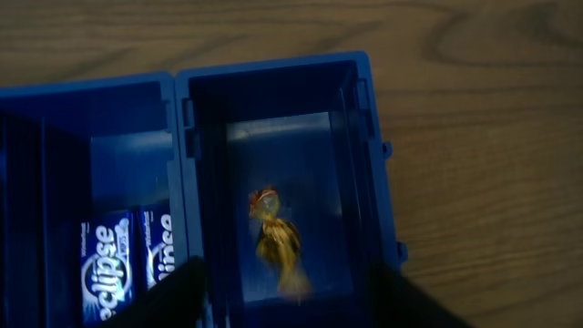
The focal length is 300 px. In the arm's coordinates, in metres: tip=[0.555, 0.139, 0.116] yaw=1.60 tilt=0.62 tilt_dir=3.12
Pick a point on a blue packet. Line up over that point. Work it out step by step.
Blue packet: at (107, 288)
Going straight down, the gripper lands at: (286, 227)
Offset right in the image: about -0.113 m
Offset up in the image: about -0.038 m
Image right, in the arm's axes = (cos(yaw), sin(yaw)) = (cos(1.60), sin(1.60)) = (-0.029, 1.000)
Image up, in the arm's axes = (-sin(yaw), cos(yaw)) = (-1.000, -0.029)
Move = offset right * image right + offset up * image up = -0.113 * (-0.029, 1.000) + (-0.038) * (-1.000, -0.029) = (0.041, -0.112) m
Target = tip + move = (0.555, 0.139) + (0.041, -0.112) = (0.596, 0.027) m
Length of the move = sqrt(0.041^2 + (-0.112)^2) = 0.119 m
Lined up before the move (within 0.02 m)? 0.119 >= 0.02, so no
